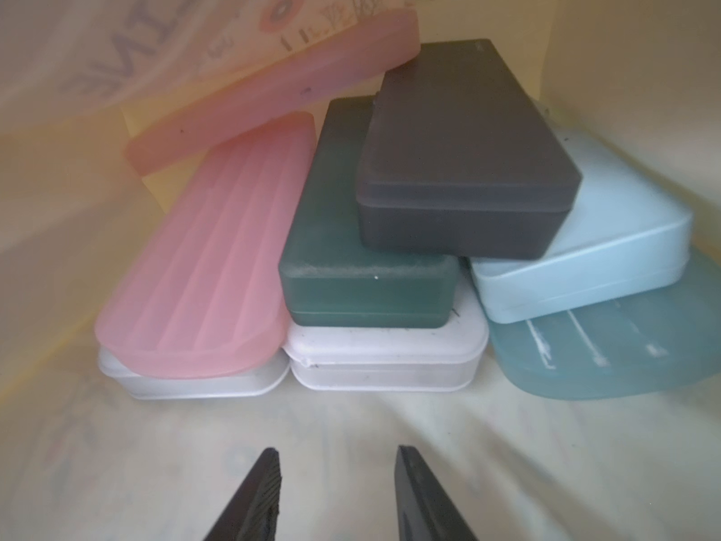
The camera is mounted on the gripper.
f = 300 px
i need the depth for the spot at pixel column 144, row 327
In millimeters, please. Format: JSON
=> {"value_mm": 134}
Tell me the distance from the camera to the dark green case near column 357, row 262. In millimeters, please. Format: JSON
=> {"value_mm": 122}
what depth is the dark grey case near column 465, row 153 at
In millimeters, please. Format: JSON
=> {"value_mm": 120}
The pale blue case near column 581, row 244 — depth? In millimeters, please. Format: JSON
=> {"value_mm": 125}
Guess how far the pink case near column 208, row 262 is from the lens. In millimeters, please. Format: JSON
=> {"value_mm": 154}
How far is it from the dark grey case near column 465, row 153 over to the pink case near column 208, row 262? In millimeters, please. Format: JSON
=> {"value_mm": 130}
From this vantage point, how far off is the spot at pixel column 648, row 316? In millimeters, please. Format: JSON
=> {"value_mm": 139}
